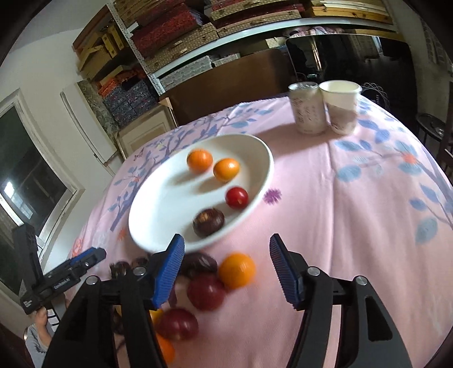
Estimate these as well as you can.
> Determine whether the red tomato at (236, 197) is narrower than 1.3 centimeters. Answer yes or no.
No.
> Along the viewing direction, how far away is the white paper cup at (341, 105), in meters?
The white paper cup at (341, 105) sits about 0.20 meters away.
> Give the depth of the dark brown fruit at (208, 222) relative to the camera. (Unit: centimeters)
The depth is 20 centimeters.
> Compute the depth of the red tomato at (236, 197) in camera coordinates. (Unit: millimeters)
207 millimeters from the camera.
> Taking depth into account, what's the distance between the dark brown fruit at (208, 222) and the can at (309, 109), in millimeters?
242 millimeters
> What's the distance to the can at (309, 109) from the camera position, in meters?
Approximately 0.25 meters.
